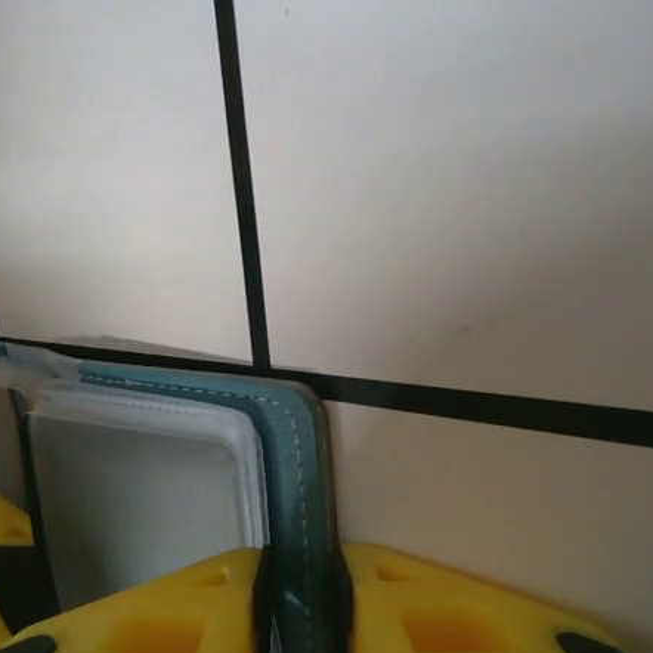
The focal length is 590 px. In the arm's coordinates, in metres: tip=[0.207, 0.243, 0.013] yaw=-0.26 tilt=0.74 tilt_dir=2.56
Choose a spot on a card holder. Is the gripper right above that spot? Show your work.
Card holder: at (299, 503)
Where the gripper would land: (303, 576)
Offset right in the image ≈ 0.000 m
Offset up in the image ≈ 0.013 m
Image right, in the arm's axes = (cos(yaw), sin(yaw)) = (cos(-0.26), sin(-0.26)) = (0.966, -0.257)
Image up, in the arm's axes = (-sin(yaw), cos(yaw)) = (0.257, 0.966)
Move = offset right × image right + offset up × image up = 0.000 × (0.966, -0.257) + 0.013 × (0.257, 0.966) = (0.003, 0.013) m
Goal = tip + move = (0.207, 0.243) + (0.003, 0.013) = (0.210, 0.256) m
Length of the move = √(0.003² + 0.013²) = 0.013 m
Lined up (within 0.02 m)? 0.013 < 0.02, so yes
